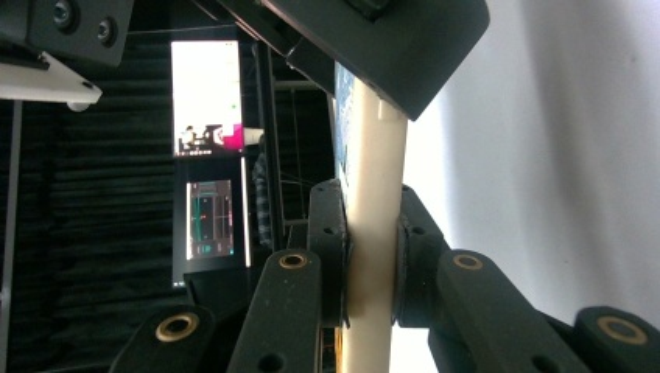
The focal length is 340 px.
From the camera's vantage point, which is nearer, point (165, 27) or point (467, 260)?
point (467, 260)

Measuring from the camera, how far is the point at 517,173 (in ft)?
0.52

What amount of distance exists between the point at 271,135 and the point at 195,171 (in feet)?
2.15

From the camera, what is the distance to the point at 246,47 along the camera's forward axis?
6.425ft

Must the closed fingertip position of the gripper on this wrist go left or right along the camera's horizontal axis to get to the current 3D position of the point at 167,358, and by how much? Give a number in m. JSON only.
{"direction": "left", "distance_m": 0.034}

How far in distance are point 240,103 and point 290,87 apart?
1.247 feet

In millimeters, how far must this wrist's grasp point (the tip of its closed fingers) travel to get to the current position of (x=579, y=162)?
88

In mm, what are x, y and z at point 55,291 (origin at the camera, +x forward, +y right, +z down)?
(1932, -1585, 604)

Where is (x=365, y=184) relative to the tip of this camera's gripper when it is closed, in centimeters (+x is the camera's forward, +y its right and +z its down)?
(-3.4, -0.1, -0.8)

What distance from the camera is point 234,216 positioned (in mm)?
1753

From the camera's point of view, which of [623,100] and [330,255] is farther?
[623,100]

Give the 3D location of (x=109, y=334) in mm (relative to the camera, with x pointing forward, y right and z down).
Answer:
(1928, -1268, 854)

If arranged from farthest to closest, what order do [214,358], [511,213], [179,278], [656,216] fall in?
[179,278]
[511,213]
[656,216]
[214,358]

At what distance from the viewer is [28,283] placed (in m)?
1.92

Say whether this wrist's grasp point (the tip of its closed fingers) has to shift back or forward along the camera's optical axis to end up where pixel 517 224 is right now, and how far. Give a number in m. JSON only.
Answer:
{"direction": "forward", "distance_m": 0.046}

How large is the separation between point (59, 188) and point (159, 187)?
58.1 cm

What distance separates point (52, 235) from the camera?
1976 millimetres

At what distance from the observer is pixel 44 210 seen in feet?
6.54

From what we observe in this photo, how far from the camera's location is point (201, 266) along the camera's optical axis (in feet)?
5.57

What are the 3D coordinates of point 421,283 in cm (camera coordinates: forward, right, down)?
(7.9, 2.1, 2.3)

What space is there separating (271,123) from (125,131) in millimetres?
1284

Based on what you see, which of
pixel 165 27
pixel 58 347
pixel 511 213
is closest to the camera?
pixel 511 213

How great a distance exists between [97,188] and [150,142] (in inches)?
16.38

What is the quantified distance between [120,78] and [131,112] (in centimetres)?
24.6

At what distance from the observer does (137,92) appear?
7.089ft

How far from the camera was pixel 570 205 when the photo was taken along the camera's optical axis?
13.2 cm

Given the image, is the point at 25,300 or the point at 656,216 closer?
the point at 656,216
